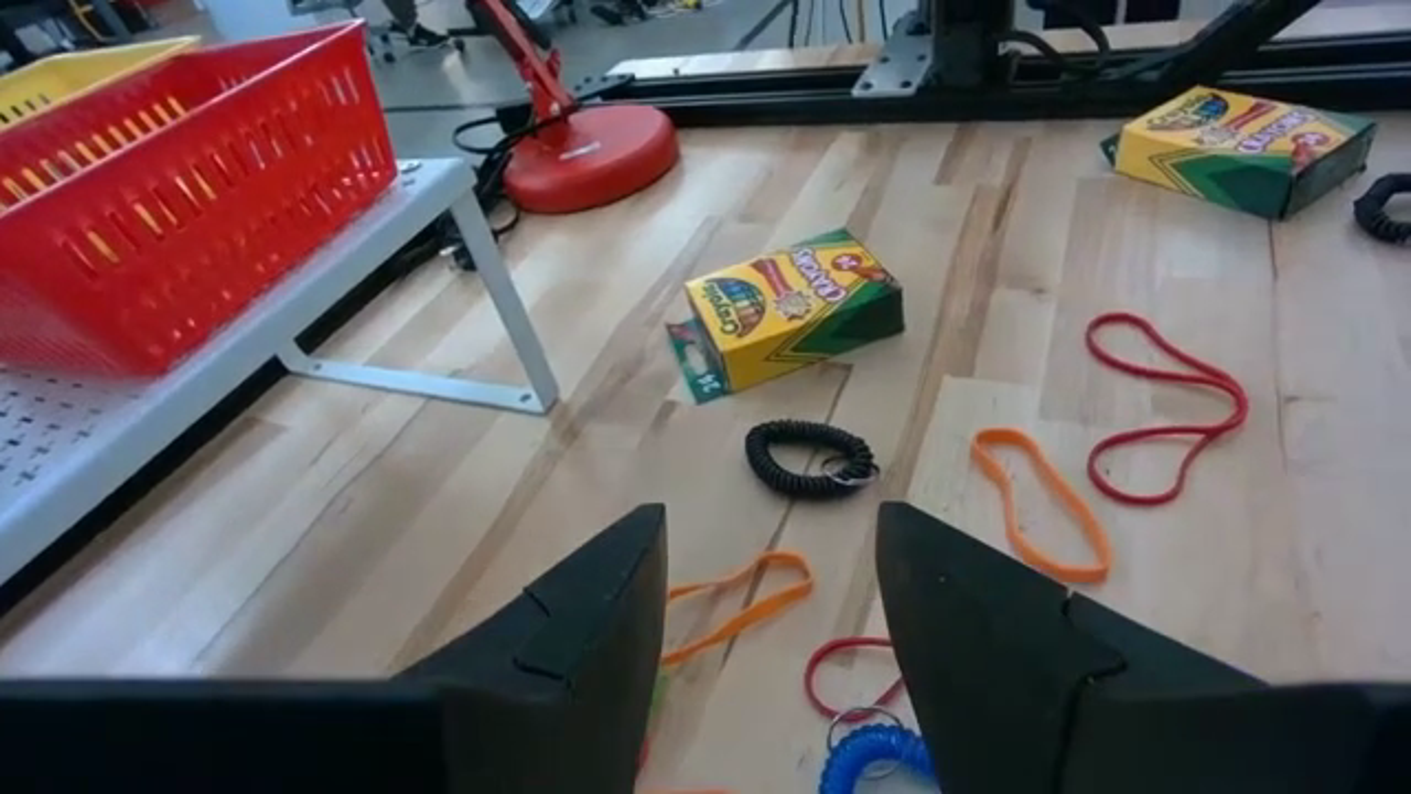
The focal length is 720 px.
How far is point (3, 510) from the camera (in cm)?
18.1
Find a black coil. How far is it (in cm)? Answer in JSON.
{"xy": [805, 433], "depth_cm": 32.4}
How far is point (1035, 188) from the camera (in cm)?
44.2
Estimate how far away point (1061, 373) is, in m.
0.324
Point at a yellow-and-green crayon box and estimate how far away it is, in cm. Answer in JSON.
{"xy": [796, 305], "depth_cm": 36.0}
